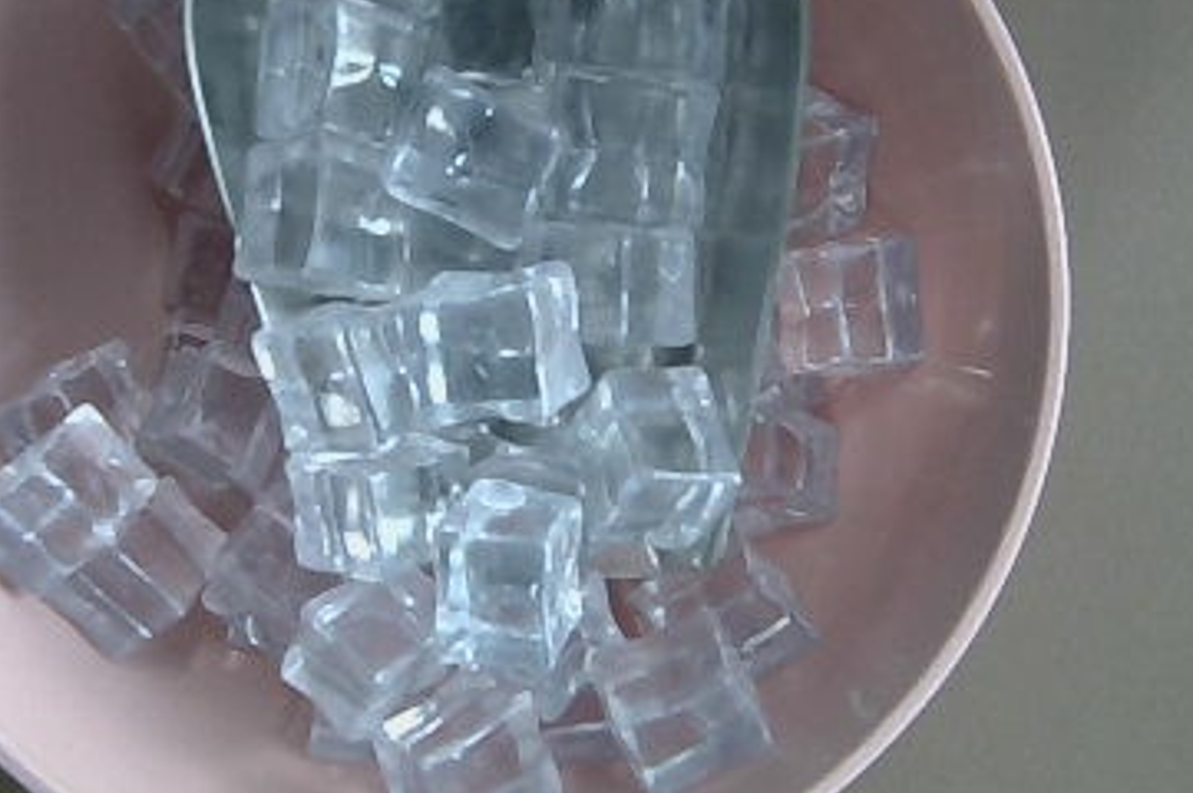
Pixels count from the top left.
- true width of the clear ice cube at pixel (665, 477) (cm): 2.3
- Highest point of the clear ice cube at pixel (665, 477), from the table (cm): 9.5
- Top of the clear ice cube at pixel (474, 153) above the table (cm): 8.9
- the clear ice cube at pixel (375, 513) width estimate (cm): 2.6
